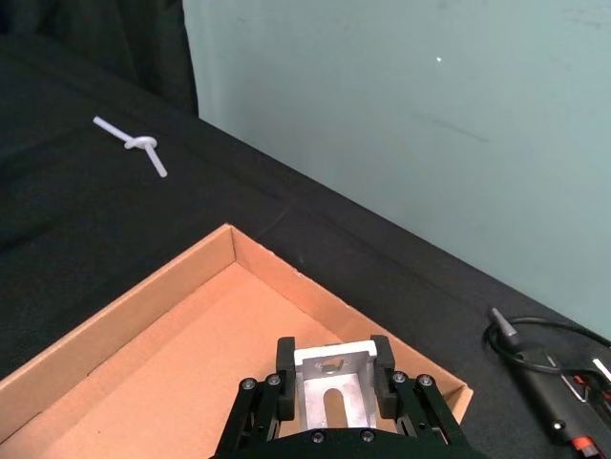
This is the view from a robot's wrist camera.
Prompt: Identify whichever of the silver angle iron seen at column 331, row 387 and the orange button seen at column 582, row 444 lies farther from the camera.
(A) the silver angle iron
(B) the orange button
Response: B

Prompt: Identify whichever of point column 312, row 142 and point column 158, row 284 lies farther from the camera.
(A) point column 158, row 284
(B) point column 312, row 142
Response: B

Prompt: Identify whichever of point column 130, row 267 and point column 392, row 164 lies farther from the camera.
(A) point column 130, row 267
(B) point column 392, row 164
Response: B

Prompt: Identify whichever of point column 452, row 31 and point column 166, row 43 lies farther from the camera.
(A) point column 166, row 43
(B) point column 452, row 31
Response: A

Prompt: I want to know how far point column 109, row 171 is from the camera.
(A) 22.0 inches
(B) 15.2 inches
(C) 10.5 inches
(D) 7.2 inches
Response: B

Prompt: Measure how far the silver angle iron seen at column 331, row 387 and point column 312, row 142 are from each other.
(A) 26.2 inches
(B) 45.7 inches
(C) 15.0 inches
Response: A

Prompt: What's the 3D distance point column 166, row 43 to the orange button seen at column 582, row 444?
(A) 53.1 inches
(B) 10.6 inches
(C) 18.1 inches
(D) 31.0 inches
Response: D

